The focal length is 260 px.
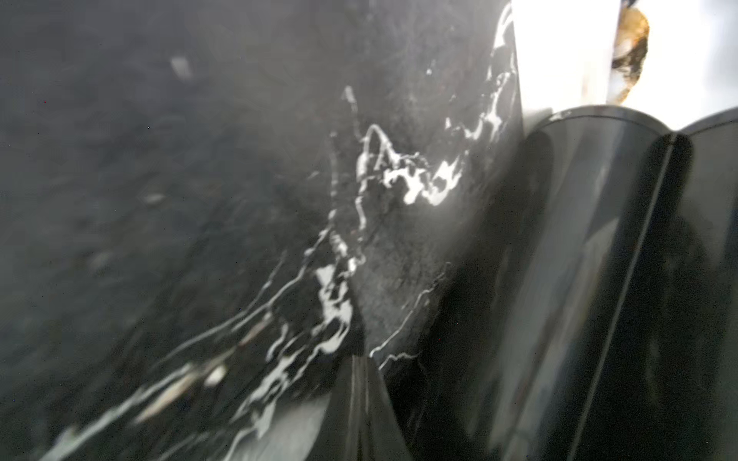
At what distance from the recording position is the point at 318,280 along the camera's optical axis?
0.251ft

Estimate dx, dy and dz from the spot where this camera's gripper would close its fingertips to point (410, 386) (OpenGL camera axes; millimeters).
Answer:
(25, -25, -35)

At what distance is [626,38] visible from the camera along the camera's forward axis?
253 millimetres

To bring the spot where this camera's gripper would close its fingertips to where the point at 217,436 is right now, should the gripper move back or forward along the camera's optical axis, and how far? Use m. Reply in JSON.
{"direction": "back", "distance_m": 0.030}

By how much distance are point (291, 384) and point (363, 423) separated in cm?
2.4

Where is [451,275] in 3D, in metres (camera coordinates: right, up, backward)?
(0.049, -0.025, -0.138)

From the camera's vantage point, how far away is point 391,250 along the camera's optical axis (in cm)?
9.7

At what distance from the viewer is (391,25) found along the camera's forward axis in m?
0.074

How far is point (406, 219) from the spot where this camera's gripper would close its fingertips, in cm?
5.6

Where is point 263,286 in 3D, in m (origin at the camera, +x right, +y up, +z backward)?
(-0.024, -0.014, -0.065)

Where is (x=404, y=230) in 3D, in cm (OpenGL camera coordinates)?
(1.7, -0.2, -10.0)

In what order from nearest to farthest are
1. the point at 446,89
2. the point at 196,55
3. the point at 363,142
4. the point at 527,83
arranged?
the point at 196,55, the point at 363,142, the point at 446,89, the point at 527,83

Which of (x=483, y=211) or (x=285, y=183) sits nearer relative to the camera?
(x=285, y=183)

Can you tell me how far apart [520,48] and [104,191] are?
0.173m

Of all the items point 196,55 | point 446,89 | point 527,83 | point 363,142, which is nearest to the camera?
point 196,55

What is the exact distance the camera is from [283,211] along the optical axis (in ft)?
0.210

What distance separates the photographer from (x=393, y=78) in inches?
3.08

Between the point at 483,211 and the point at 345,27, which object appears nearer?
the point at 345,27

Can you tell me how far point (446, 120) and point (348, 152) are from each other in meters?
0.052

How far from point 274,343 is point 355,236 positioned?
0.121ft

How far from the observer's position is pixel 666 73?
0.261 m

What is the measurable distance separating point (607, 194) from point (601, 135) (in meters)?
0.030

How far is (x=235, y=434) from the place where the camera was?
69 millimetres

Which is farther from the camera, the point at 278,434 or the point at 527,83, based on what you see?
the point at 527,83

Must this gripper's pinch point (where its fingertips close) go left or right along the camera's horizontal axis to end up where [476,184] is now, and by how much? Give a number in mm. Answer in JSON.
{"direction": "right", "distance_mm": 60}

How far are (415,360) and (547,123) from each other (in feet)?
0.474

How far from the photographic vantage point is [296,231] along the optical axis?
0.068m
